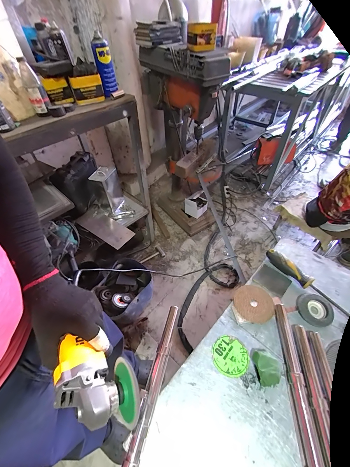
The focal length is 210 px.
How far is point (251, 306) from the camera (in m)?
0.442
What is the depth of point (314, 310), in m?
0.414
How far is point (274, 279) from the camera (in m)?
0.481
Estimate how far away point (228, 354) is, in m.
0.379
